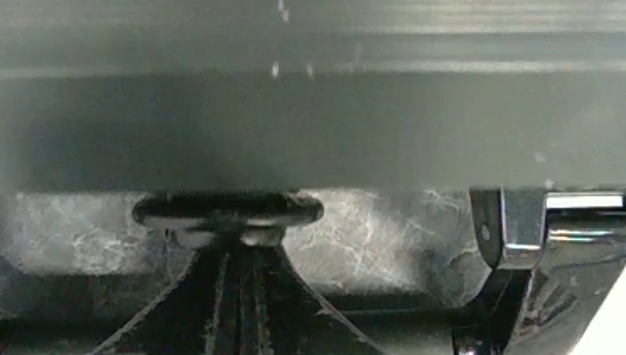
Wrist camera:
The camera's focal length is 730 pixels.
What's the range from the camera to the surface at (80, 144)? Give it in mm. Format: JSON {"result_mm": 66}
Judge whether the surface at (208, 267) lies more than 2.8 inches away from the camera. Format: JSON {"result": true}
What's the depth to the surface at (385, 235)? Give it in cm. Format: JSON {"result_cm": 16.6}
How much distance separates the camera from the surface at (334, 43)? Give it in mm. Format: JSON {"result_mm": 66}
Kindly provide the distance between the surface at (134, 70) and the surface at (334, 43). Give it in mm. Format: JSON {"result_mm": 18}
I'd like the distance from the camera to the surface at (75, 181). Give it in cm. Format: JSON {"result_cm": 6.8}
